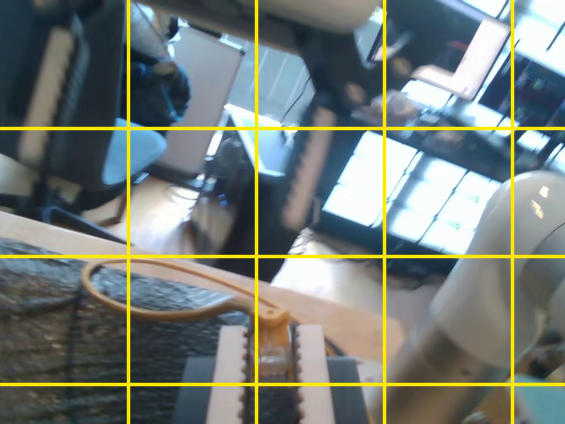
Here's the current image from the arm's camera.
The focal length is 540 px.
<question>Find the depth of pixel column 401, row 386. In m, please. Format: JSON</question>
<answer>{"estimate_m": 0.57}</answer>
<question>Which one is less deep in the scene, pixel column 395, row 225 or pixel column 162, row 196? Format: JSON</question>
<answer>{"estimate": "pixel column 162, row 196"}</answer>
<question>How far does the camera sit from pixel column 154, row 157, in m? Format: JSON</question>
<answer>{"estimate_m": 1.52}</answer>
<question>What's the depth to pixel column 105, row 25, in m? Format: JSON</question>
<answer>{"estimate_m": 1.02}</answer>
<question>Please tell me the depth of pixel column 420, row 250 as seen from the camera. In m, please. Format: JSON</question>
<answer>{"estimate_m": 2.96}</answer>
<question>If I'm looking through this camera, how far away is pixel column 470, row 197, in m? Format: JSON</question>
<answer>{"estimate_m": 2.83}</answer>
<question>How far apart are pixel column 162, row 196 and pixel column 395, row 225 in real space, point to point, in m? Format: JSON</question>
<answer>{"estimate_m": 1.26}</answer>
